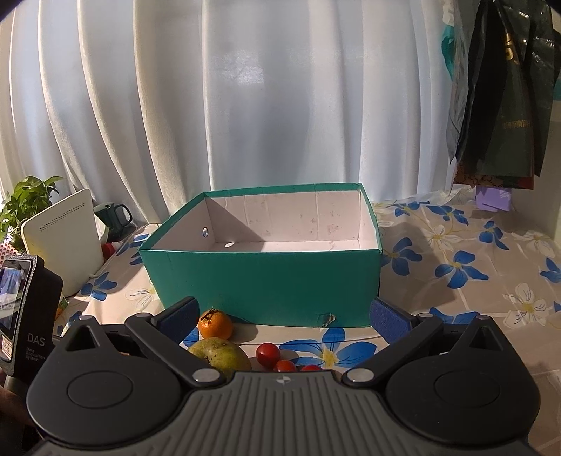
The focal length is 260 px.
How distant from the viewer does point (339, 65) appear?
1.480 feet

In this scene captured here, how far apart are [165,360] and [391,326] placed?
0.291 ft

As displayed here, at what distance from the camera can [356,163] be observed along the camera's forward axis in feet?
1.862

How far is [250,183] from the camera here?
57.7 cm

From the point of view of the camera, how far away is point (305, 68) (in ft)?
1.505

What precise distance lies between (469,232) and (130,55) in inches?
32.60

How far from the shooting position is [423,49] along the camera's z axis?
40.1 cm

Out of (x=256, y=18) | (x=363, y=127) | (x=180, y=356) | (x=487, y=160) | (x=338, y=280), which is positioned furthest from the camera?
(x=363, y=127)

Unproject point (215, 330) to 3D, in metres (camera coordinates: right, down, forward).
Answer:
(-0.077, 0.105, 0.273)

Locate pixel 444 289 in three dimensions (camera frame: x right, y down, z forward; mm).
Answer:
(226, 74, 315)

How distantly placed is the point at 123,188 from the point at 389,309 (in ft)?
2.340

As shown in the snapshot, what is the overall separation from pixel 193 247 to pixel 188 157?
0.228 meters

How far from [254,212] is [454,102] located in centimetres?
43.1

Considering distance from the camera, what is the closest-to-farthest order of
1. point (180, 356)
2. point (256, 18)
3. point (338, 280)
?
1. point (180, 356)
2. point (338, 280)
3. point (256, 18)

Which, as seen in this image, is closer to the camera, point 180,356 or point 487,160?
point 180,356

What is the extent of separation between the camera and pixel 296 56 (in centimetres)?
44.4

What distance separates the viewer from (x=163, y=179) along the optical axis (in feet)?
1.824

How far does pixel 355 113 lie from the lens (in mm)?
508

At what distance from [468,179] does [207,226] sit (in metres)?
0.507

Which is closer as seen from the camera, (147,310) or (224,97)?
(147,310)

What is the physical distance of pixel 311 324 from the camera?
29.6cm

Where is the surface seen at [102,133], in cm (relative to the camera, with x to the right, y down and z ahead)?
(-42.7, -24.3, 47.2)

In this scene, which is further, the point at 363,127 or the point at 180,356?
the point at 363,127
